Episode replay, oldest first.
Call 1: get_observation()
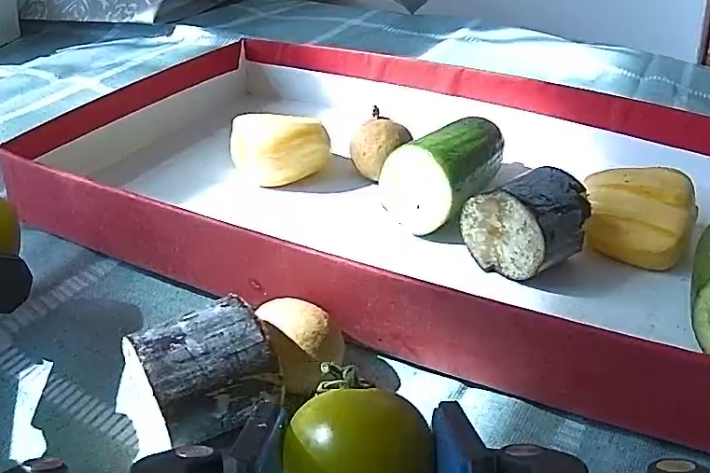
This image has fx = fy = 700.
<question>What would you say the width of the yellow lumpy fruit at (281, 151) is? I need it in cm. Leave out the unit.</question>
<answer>3.1</answer>
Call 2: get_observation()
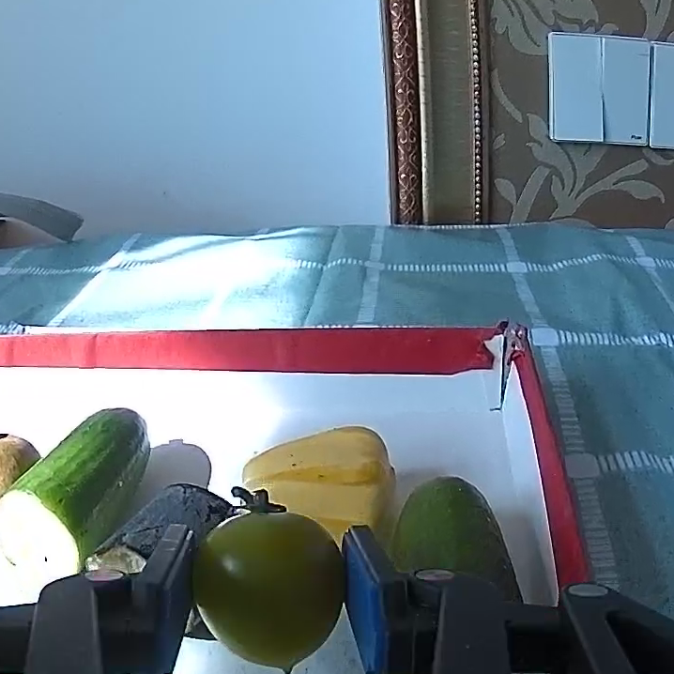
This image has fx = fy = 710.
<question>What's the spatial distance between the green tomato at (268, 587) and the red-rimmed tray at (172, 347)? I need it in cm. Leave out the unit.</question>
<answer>18.5</answer>
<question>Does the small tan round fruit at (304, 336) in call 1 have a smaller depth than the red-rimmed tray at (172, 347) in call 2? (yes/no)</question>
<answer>yes</answer>
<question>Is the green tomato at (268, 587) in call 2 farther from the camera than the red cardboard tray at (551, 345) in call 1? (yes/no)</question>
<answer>no</answer>
